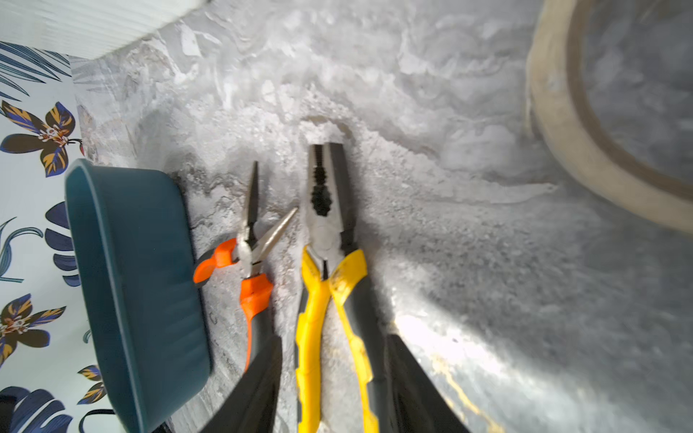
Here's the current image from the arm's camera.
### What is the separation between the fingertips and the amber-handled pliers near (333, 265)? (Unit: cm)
It's 3.7cm.

